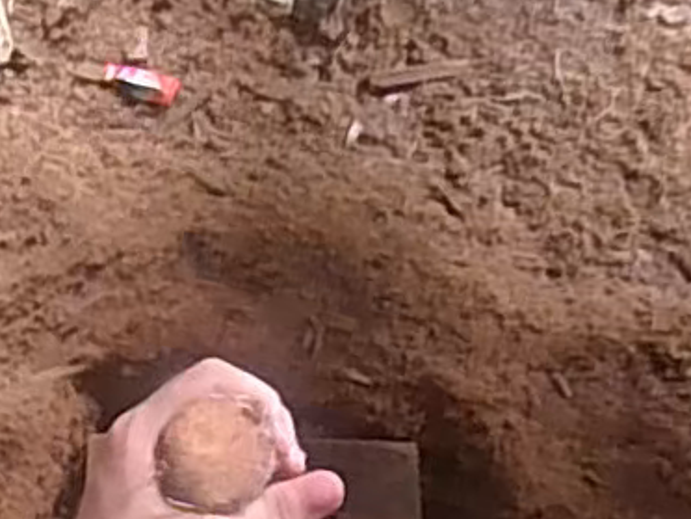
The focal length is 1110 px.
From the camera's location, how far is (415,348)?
0.649 meters

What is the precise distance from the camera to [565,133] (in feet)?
2.352

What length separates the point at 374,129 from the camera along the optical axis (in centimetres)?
69.7

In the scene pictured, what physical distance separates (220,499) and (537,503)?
0.919ft

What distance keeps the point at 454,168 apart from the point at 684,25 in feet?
0.578

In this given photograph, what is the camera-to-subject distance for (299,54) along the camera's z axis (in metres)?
0.705

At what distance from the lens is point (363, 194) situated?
0.666 meters

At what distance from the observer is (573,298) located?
0.678 meters

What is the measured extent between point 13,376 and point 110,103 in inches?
7.25

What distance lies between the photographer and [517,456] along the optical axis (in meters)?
0.633

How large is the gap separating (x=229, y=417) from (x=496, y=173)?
0.345m

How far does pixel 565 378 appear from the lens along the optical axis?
0.656 m

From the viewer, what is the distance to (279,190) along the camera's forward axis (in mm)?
654

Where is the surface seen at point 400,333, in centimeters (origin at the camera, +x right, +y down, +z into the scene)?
(2.9, 4.3, 64.8)

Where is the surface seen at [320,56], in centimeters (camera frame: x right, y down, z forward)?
(-1.7, -12.7, 70.7)

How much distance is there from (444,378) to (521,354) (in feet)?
0.153

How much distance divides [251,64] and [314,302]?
164 mm

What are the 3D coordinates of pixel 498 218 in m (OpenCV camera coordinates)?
(0.089, -0.024, 0.692)
